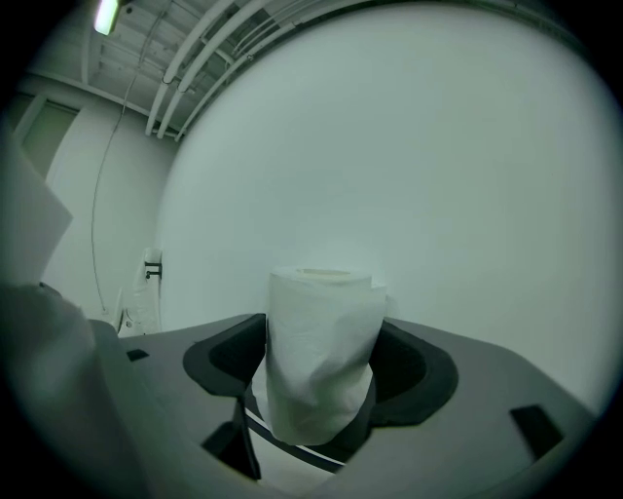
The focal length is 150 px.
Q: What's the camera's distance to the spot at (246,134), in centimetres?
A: 31.6
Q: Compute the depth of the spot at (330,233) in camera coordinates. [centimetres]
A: 17.4
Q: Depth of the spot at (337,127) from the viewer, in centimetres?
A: 18.9
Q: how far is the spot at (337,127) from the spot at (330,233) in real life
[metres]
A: 0.170
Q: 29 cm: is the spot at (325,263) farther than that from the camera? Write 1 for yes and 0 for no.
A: 0
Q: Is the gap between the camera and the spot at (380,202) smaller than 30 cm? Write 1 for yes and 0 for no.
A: 1
